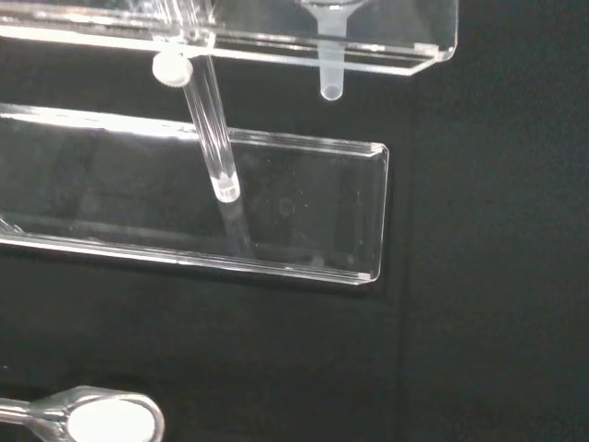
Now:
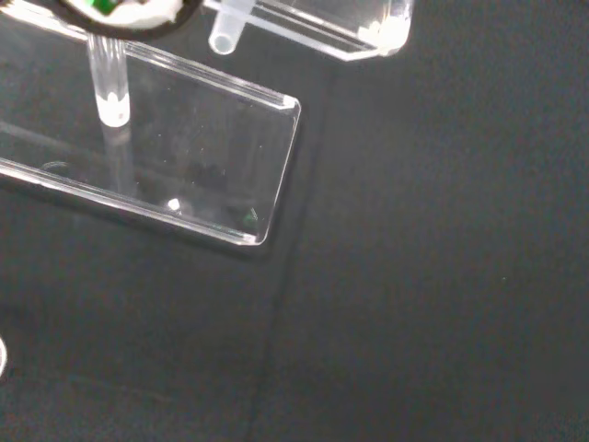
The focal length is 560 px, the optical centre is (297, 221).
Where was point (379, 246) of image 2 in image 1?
[494, 263]
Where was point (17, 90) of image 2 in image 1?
[147, 189]
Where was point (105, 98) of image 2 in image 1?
[218, 177]
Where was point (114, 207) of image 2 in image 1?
[240, 271]
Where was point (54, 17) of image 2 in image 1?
[167, 125]
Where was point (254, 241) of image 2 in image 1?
[369, 278]
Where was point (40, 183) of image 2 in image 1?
[177, 262]
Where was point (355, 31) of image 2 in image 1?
[412, 47]
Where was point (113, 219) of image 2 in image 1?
[241, 281]
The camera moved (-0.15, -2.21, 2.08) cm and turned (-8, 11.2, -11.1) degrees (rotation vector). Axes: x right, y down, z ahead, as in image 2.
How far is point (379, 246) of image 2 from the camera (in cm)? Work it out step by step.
Same point in image 1: (494, 263)
Lens distortion: small
Without the rotation = (494, 263) rotated by (8, -11.2, 11.1) degrees = (374, 210)
Shift in y = 210 - 246 = -36 px
Pixels from centre = 210 - 221 = -11 px
Depth = (focal length * move down - pixels from centre * move ahead) / shift = (560 * (-2.21) - (-11) * 2.08) / (-36) = (-1237.6 - (-22.88)) / (-36) = -1214.72 / (-36) = 33.7 cm
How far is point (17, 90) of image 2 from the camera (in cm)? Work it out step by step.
Same point in image 1: (147, 189)
Lens distortion: small
Without the rotation = (147, 189) rotated by (8, -11.2, 11.1) degrees = (35, 61)
Shift in y = 61 - 90 = -29 px
Pixels from centre = 61 - 221 = -160 px
Depth = (focal length * move down - pixels from centre * move ahead) / shift = (560 * (-2.21) - (-160) * 2.08) / (-29) = (-1237.6 - (-332.8)) / (-29) = -904.8 / (-29) = 31.2 cm
